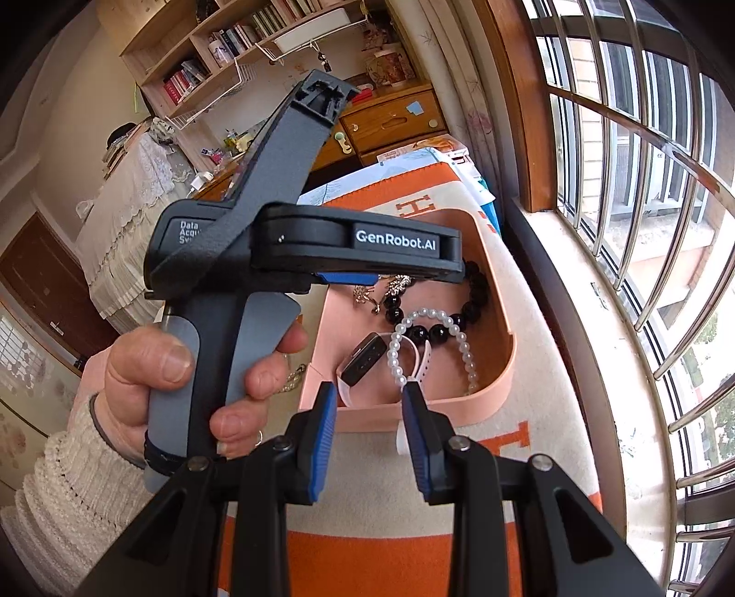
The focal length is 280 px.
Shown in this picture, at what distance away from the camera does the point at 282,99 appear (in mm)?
1106

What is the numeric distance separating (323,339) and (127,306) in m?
2.038

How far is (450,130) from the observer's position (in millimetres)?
790

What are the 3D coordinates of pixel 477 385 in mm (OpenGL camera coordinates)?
(71, -45, -170)

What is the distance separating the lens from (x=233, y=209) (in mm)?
83

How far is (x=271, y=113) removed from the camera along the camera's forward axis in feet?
3.815

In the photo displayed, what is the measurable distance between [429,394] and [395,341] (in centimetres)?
4.4

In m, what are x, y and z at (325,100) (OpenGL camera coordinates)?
(-0.020, 0.101, -0.102)

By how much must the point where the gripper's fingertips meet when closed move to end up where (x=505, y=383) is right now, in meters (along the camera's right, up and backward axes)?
(0.073, 0.000, -0.008)

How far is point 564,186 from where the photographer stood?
2.048ft

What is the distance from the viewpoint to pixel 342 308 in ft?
0.758

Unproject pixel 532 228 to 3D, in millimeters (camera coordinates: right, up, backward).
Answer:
(489, 262, -709)

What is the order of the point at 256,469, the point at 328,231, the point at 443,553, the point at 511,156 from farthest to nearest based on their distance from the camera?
the point at 511,156 > the point at 443,553 > the point at 328,231 > the point at 256,469

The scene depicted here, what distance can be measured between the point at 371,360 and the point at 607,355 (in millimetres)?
542

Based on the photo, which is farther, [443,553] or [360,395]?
[360,395]

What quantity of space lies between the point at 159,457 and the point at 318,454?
8.2 centimetres

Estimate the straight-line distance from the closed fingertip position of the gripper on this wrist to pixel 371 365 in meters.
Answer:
0.079

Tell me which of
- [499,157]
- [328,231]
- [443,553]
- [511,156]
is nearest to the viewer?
[328,231]

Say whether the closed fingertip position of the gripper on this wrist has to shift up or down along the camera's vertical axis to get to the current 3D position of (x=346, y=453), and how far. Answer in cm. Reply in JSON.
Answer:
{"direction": "down", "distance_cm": 6.2}

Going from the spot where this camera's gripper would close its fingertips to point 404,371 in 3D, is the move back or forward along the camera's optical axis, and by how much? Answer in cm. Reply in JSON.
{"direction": "forward", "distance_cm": 6.6}

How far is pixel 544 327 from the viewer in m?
0.181

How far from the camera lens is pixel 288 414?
0.744 ft

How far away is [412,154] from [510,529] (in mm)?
550

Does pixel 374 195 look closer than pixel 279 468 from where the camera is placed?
No

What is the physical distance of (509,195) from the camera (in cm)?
87.7

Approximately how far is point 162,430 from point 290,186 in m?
0.115

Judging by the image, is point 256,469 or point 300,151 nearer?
point 256,469
